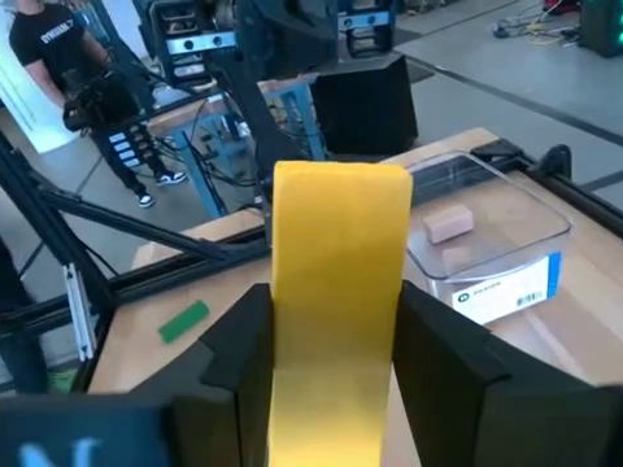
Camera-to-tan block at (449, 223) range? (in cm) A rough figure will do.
approximately 58 centimetres

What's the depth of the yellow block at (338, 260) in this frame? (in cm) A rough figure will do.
approximately 9 centimetres

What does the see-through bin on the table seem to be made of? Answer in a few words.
Clear plastic

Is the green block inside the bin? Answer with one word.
No

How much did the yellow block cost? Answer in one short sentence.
The photo can't tell me what the yellow block cost.

